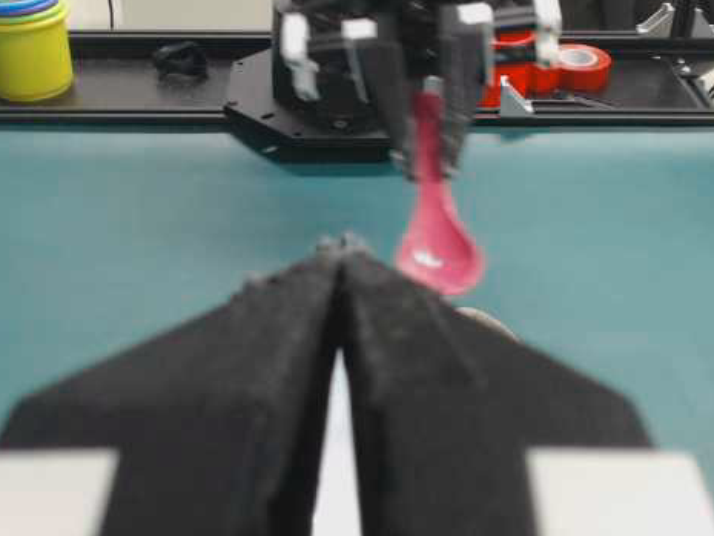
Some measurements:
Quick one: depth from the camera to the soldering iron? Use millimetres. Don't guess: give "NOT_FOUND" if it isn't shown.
NOT_FOUND
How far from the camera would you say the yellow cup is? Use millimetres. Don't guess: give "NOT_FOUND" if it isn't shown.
764
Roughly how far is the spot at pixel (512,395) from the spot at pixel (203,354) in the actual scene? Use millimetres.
25
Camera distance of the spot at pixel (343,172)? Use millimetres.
716
